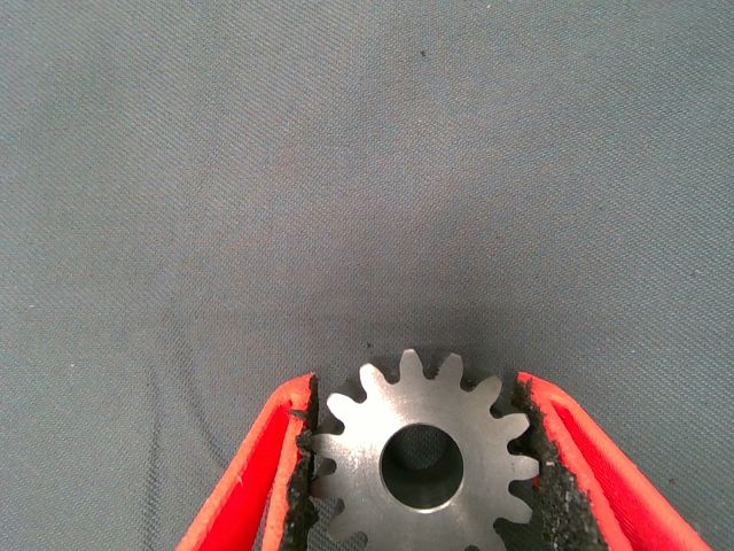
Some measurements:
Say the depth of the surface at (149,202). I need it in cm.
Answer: 11.7 centimetres
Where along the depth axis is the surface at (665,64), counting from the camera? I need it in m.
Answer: 0.114 metres
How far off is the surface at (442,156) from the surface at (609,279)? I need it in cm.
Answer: 5.2 centimetres
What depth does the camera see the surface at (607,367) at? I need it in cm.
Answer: 10.8 centimetres
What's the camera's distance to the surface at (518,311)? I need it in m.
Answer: 0.110 metres
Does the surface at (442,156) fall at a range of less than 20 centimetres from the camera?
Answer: yes
